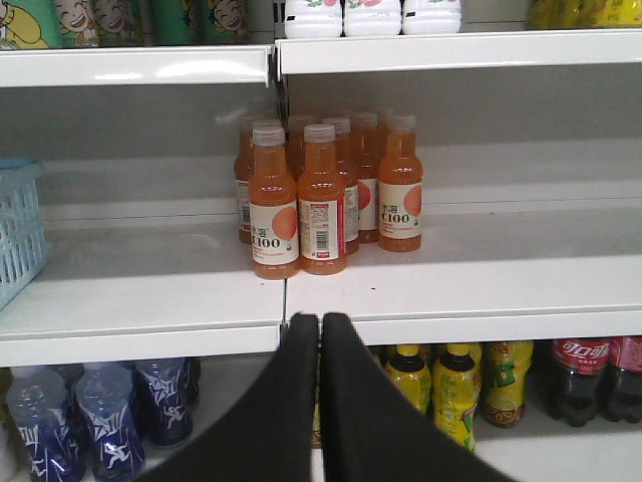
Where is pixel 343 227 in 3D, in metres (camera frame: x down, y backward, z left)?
(0.003, -0.661, -0.033)

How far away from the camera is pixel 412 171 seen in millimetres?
700

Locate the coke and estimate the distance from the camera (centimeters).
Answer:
(577, 380), 76.3 centimeters

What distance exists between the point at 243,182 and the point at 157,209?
0.700 ft

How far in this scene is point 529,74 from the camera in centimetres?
81.4

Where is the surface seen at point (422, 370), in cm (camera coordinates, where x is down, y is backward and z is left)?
(19.8, -67.9, -14.2)

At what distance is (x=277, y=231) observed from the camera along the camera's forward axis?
637 mm

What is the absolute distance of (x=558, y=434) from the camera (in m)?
0.784

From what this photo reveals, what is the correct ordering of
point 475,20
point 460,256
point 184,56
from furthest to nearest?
point 475,20, point 460,256, point 184,56

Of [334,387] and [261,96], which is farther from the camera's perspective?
[261,96]

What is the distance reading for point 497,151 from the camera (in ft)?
2.821

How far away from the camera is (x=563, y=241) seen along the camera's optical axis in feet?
2.491

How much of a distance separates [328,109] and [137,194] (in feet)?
1.171

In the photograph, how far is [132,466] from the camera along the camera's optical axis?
0.707 metres

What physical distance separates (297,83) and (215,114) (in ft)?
0.476

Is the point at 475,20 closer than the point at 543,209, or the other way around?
the point at 475,20

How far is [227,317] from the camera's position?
57.4 centimetres

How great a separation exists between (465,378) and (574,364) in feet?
0.683
